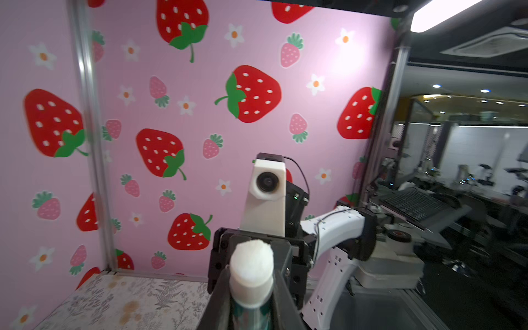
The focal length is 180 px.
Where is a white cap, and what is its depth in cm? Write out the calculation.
Position in the image: (255, 285)
Edges: (230, 273), (272, 274)
Apparent size = √((272 - 230)² + (274 - 273)²) = 42 px
Actual size ≈ 1.6 cm
Depth = focal length × actual size / apparent size = 180 × 1.6 / 42 = 6.9 cm
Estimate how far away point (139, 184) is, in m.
0.694
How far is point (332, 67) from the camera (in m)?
0.588
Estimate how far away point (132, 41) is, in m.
0.583
